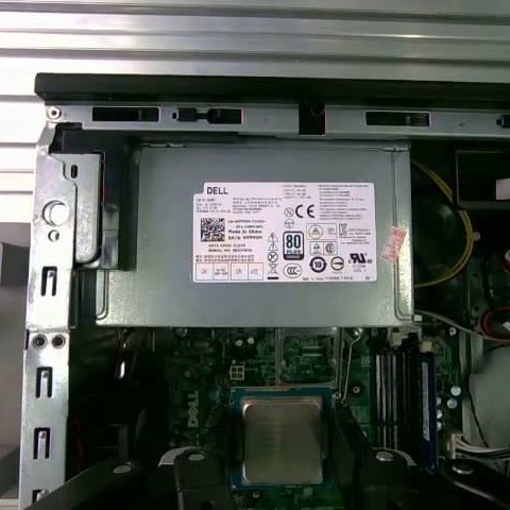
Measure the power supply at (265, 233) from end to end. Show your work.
Physical span ≈ 11.7 cm
Endpoints: (136, 233), (410, 233)
Apparent span = 410 − 136 = 274 px
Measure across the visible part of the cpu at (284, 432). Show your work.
Physical span ≈ 3.2 cm
Endpoints: (284, 397), (284, 485)
Apparent span = 485 − 397 = 88 px
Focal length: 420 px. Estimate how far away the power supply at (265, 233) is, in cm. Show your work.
Distance = focal length × physical span / apparent span = 420 × 11.7 / 274 = 17.9 cm
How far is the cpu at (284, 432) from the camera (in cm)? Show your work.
Distance = focal length × physical span / apparent span = 420 × 3.2 / 88 = 15.3 cm
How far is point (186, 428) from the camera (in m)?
0.310
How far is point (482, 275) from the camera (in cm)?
31.9
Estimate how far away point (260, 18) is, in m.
0.354
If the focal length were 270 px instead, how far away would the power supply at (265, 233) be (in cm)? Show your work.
Distance = focal length × physical span / apparent span = 270 × 11.7 / 274 = 11.5 cm
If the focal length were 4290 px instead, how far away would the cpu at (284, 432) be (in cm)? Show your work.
Distance = focal length × physical span / apparent span = 4290 × 3.2 / 88 = 156.0 cm
